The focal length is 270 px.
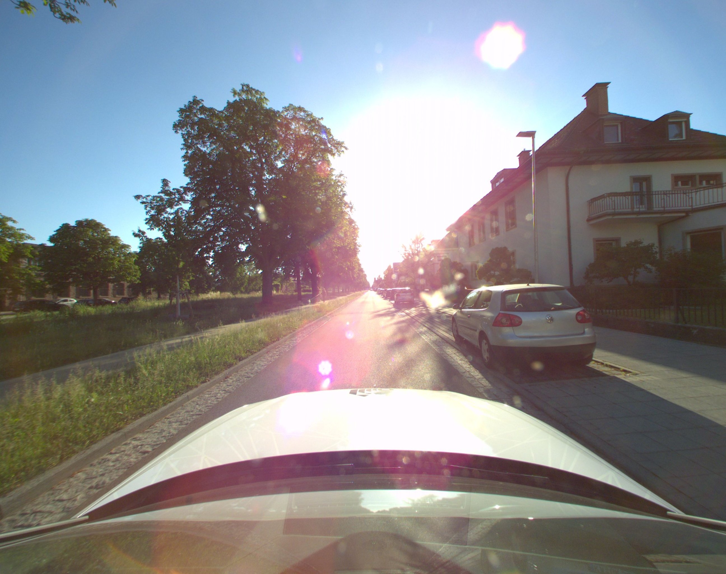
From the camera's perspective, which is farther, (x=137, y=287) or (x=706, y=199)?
(x=137, y=287)

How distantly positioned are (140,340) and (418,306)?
17.5 metres

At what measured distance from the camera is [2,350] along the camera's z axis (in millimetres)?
6061

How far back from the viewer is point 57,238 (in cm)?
3050

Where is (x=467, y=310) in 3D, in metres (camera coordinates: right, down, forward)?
(2.32, 0.58, 6.30)

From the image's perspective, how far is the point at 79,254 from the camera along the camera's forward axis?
30.0 meters

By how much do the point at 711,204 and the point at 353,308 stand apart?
2151 cm

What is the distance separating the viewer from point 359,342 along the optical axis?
24.2ft

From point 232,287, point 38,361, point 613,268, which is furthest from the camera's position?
point 232,287

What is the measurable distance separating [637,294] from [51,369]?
716 inches

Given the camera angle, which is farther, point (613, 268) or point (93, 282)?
point (93, 282)

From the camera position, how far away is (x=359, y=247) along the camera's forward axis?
1591 inches

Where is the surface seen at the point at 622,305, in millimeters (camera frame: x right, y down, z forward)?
(11498, 881, 12272)

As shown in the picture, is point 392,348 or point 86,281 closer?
point 392,348

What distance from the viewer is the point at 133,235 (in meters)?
11.1

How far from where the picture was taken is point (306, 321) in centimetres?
1223

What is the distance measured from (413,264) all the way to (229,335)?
33.5 meters

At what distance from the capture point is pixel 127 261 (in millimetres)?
34873

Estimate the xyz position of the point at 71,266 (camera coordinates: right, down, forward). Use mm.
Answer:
(-32582, -2072, 29889)

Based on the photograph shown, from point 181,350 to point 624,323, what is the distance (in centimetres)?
1081

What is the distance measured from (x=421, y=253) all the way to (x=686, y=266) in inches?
1165

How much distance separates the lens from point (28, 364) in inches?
209

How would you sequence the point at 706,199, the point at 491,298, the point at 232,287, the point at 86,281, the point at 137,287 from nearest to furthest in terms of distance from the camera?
the point at 491,298 < the point at 706,199 < the point at 86,281 < the point at 137,287 < the point at 232,287
